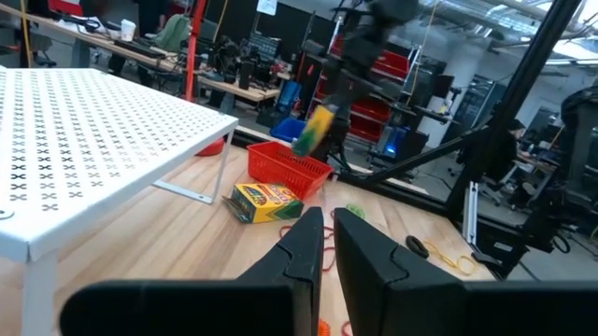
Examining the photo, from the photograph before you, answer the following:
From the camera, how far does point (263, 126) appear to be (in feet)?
7.539

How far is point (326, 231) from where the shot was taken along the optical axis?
50.2cm

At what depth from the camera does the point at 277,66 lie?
2.509m

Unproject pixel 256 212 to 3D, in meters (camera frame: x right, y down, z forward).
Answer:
(-0.066, 0.061, 0.446)

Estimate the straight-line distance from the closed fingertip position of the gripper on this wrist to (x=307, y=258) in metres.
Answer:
0.042

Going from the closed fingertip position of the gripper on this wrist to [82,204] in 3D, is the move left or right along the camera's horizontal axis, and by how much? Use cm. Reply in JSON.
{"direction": "left", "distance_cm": 12.6}

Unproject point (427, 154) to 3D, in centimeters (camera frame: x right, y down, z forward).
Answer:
(30.3, -4.0, 72.6)

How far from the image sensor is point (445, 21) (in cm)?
370.4

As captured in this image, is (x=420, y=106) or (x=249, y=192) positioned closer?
(x=249, y=192)

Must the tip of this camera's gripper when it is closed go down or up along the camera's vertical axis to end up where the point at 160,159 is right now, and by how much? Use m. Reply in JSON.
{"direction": "up", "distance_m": 0.028}

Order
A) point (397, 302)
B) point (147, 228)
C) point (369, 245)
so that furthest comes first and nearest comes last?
1. point (147, 228)
2. point (369, 245)
3. point (397, 302)

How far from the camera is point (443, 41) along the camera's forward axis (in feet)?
12.393

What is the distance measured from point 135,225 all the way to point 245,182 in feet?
0.756

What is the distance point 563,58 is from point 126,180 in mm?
4991

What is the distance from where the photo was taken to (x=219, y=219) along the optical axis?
432mm

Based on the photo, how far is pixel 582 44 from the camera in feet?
11.677

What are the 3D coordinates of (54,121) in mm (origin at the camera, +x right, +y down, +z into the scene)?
(-196, -39, 238)

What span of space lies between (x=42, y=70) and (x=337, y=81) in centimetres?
39.4

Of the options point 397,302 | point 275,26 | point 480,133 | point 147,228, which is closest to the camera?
point 397,302

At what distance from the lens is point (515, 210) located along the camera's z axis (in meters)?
3.671

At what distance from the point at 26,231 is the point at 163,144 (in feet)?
0.472

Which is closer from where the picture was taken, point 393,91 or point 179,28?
point 393,91

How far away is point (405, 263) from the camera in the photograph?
65 millimetres

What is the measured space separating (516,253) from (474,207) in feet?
0.687

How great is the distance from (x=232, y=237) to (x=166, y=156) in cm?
18.8

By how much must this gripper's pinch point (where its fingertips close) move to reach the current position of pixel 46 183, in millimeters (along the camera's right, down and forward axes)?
(-151, -12, 56)
